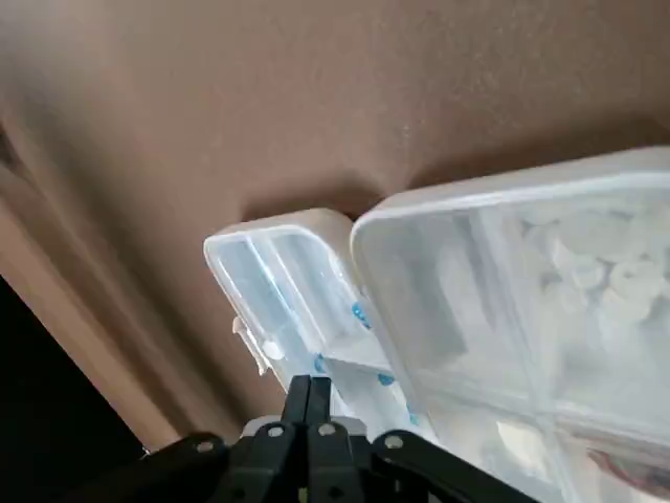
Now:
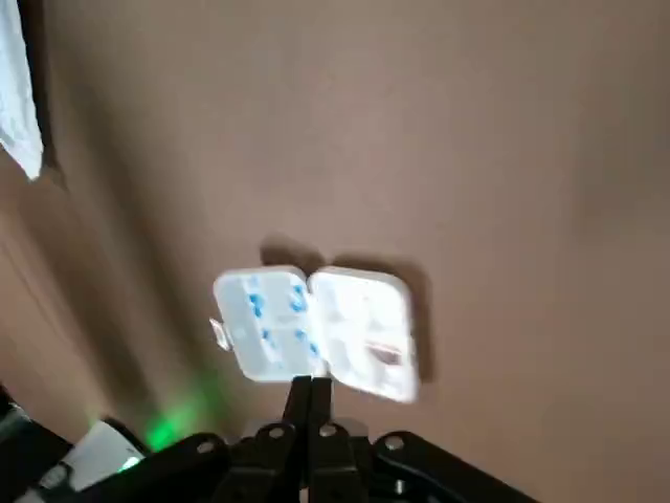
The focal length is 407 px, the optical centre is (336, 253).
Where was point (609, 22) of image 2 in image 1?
out of view
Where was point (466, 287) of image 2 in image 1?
out of view
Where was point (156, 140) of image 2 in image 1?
[42, 34]
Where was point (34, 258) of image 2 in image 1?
[74, 297]
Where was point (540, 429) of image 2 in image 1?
out of view
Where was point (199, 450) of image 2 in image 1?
on the gripper
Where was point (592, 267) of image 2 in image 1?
out of view
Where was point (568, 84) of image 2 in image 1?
out of view
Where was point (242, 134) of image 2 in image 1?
out of view
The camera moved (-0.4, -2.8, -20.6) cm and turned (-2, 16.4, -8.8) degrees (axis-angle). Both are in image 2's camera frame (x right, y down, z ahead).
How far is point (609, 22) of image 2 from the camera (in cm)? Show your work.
Same point in image 1: out of view, so can't triangulate
Depth ≈ 16.9 cm
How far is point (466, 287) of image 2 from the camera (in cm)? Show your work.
Same point in image 1: out of view, so can't triangulate
Depth ≈ 26.1 cm
